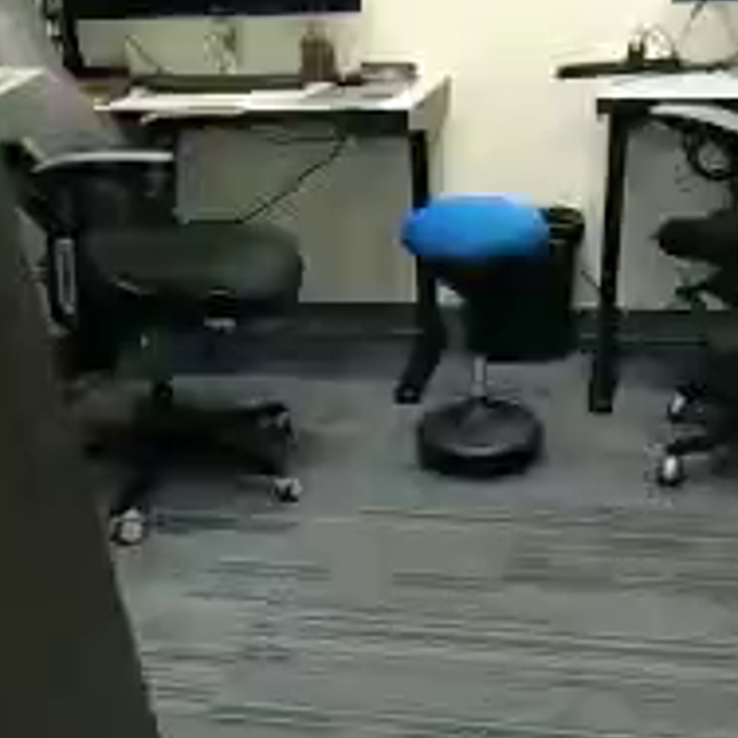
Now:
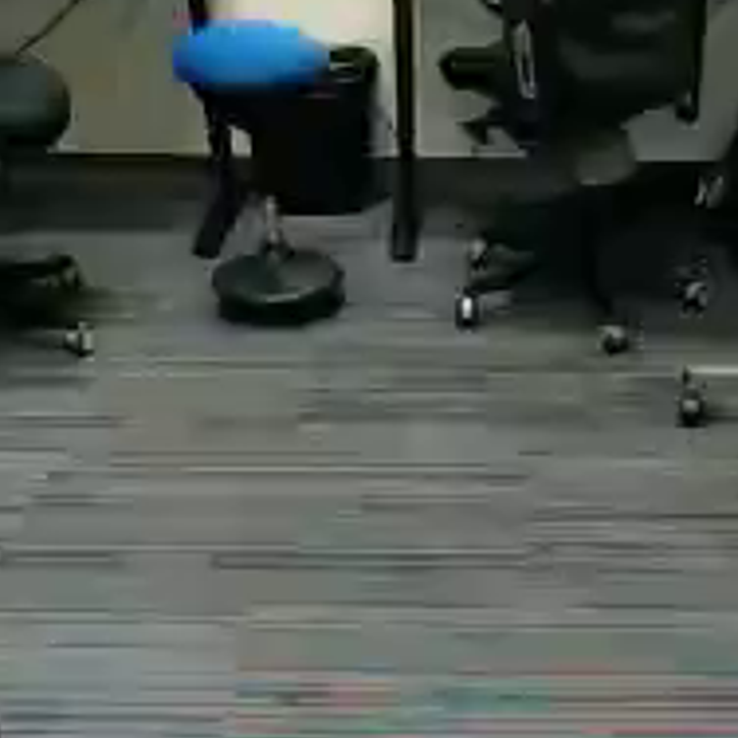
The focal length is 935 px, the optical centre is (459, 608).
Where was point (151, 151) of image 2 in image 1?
[365, 300]
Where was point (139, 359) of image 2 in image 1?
[342, 505]
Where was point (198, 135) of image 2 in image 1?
[408, 286]
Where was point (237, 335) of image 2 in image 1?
[438, 486]
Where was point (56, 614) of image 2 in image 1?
out of view
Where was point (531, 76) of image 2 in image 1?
out of view
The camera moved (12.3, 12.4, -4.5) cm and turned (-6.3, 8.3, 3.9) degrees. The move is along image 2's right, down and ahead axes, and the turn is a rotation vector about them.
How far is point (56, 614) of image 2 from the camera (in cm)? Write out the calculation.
Same point in image 1: out of view, so can't triangulate
Estimated depth ≈ 146.3 cm
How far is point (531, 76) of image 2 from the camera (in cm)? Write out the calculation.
Same point in image 1: out of view, so can't triangulate
Estimated depth ≈ 188.1 cm
